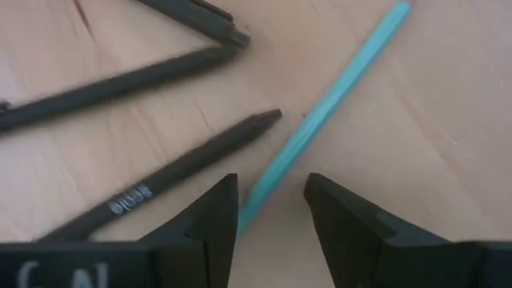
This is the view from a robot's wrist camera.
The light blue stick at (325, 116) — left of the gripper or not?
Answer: no
